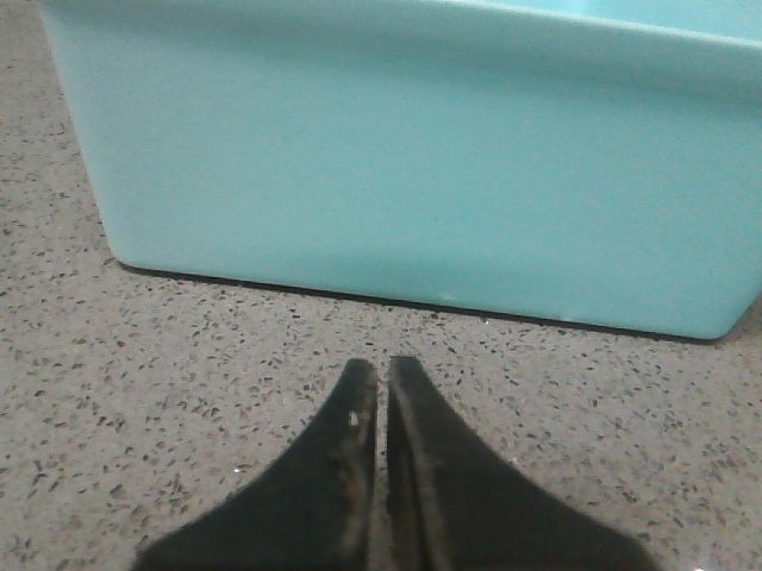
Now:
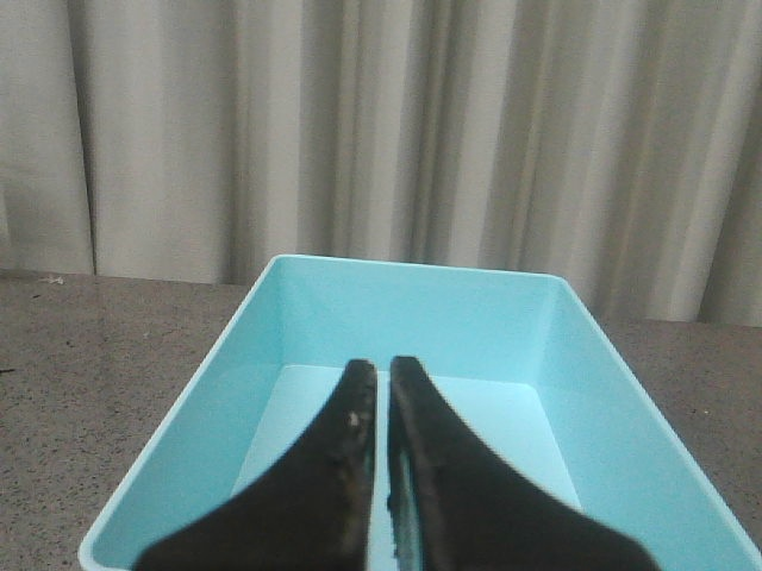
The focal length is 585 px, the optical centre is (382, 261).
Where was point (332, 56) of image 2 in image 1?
out of view
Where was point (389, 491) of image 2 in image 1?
moved
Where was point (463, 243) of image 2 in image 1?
out of view
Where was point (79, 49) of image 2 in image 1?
out of view
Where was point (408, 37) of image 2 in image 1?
out of view
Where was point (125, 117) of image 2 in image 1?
out of view
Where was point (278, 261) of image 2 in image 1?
out of view
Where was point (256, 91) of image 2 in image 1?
out of view
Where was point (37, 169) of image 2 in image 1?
out of view
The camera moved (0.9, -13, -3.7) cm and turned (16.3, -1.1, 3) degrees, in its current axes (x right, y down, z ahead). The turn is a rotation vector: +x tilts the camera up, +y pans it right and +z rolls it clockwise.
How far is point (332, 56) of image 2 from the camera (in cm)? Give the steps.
In image 1: out of view, so can't triangulate
Depth by eye ≈ 64.9 cm
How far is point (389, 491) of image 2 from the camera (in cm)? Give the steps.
In image 1: it moved, so can't triangulate
Depth by eye ≈ 10.7 cm
